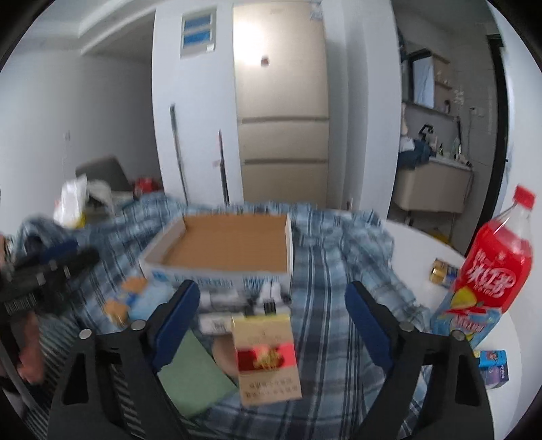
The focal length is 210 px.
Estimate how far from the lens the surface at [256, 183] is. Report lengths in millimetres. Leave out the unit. 1251
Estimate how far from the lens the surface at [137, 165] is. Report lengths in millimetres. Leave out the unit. 2806
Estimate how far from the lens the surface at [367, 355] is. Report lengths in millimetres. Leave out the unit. 178
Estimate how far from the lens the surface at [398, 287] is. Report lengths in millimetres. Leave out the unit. 268
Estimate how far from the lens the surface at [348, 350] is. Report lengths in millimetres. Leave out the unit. 200
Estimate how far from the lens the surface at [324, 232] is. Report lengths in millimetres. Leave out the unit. 419
